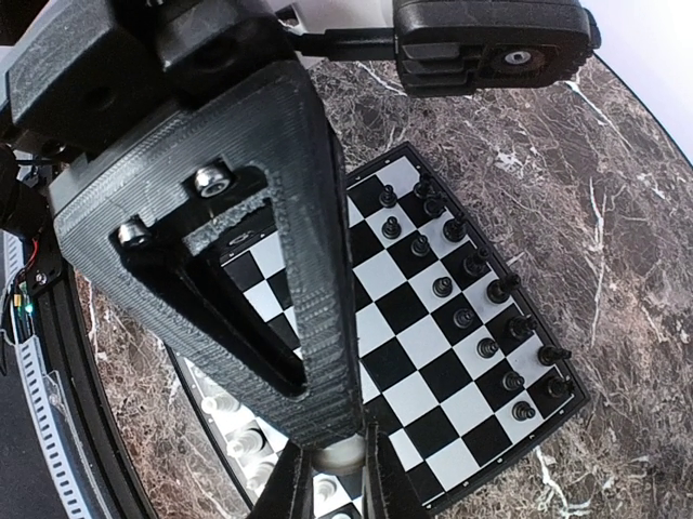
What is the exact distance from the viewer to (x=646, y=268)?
28.0 centimetres

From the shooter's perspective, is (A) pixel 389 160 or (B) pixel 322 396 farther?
(A) pixel 389 160

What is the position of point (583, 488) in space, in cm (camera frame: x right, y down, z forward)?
(21.6, 19.9, 23.2)

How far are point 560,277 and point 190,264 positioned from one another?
0.312m

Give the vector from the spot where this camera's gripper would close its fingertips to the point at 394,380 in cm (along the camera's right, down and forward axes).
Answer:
(4.4, 3.8, 17.4)

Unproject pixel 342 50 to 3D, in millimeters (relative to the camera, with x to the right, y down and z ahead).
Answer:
(2, -54, 85)

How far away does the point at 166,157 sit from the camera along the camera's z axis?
0.061 meters

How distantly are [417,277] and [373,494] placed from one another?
0.234 meters

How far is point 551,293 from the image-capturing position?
288 mm

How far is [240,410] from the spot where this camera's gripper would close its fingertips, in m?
0.206

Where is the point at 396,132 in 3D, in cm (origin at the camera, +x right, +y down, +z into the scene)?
(6.0, -12.7, 35.1)

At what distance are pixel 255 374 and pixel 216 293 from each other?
2.4cm

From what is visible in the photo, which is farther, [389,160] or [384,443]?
[389,160]

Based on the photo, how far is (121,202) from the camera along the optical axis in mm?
63

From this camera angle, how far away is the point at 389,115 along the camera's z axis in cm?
35.8

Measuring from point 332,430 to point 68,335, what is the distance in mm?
381

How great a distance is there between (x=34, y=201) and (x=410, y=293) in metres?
0.436

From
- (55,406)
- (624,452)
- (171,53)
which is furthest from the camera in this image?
(55,406)

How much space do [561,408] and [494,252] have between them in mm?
141

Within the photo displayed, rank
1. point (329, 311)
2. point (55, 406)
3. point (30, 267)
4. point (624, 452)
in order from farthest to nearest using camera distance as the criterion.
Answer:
point (30, 267) → point (55, 406) → point (624, 452) → point (329, 311)

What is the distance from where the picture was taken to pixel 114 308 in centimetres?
32.9

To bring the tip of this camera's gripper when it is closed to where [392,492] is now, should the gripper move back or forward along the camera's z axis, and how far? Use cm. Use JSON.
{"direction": "back", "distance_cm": 2.9}

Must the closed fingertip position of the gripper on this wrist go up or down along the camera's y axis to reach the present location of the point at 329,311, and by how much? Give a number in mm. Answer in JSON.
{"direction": "up", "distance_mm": 42}

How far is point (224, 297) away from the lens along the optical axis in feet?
0.298

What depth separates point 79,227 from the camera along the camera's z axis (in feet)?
0.210

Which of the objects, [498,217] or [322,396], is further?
[498,217]

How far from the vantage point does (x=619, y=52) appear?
0.345m
